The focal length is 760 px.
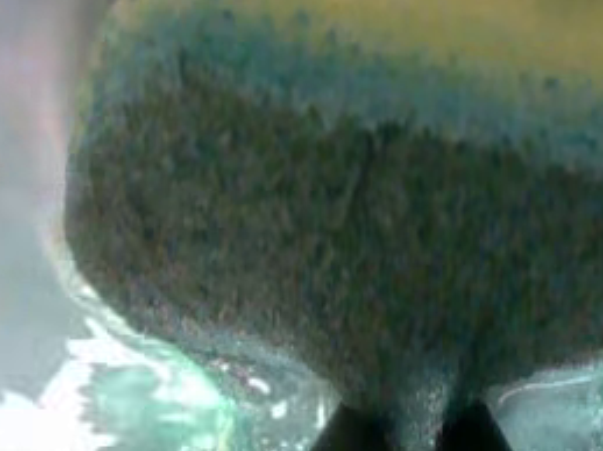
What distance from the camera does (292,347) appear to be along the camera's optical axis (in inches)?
3.09

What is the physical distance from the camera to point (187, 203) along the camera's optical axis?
7.0cm

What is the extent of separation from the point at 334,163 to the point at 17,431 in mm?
80

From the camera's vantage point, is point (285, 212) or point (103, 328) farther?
point (103, 328)

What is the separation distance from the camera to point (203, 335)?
0.080 metres

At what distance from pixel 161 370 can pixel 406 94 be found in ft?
0.215

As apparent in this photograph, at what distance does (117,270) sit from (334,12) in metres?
0.033

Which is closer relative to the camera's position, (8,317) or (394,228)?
(394,228)

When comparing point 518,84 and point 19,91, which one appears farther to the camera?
point 19,91

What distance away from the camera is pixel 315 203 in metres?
0.067

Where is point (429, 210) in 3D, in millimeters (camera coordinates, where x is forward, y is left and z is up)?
(66, -11, 1)

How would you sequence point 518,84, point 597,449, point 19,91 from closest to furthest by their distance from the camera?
point 518,84
point 19,91
point 597,449

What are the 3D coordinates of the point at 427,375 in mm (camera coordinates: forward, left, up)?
(79, -13, -15)

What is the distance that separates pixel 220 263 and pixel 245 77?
0.063 feet

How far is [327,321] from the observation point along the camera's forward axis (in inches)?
2.96

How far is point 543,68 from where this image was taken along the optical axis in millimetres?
60

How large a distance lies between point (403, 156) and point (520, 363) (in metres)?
0.028

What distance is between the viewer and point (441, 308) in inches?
2.85

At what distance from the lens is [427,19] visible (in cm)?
6.1

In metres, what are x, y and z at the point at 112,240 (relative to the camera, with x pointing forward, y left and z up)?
(0.075, 0.017, -0.001)

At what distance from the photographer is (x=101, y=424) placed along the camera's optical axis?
0.120 metres

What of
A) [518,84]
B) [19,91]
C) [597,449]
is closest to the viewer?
[518,84]
